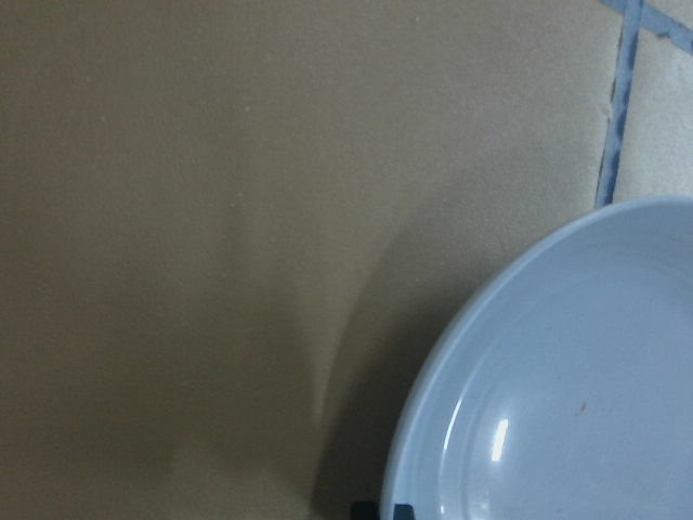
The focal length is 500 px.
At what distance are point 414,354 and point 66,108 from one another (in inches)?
4.65

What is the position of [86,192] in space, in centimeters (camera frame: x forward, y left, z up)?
(11.9, 6.2, 1.7)

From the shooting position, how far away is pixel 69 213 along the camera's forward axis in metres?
0.118

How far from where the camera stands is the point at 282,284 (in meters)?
0.142

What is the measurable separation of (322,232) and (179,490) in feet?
0.261

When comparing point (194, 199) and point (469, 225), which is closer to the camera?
point (194, 199)

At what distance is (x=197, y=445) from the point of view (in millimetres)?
135

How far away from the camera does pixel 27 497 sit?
0.118 m

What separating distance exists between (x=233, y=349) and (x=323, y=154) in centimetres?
6.0

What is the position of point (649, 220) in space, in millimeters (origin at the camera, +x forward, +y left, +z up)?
(177, -106, 15)

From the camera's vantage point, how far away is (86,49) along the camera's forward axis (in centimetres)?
11.7

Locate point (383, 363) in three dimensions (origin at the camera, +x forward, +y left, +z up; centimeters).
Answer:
(15.8, -1.2, -3.2)

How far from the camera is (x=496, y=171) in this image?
173 millimetres

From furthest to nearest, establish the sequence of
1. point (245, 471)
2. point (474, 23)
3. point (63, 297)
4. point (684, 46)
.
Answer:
point (684, 46) → point (474, 23) → point (245, 471) → point (63, 297)

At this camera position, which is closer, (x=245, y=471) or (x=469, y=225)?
(x=245, y=471)

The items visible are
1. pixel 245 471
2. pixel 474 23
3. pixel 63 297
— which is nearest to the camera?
pixel 63 297

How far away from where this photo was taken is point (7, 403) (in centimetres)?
11.5

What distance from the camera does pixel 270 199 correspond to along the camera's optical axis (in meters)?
0.139

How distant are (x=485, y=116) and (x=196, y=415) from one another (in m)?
0.129

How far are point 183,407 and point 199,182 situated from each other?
5.9cm

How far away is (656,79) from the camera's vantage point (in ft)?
0.676

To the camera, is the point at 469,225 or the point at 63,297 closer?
the point at 63,297

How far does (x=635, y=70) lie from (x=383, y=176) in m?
0.124
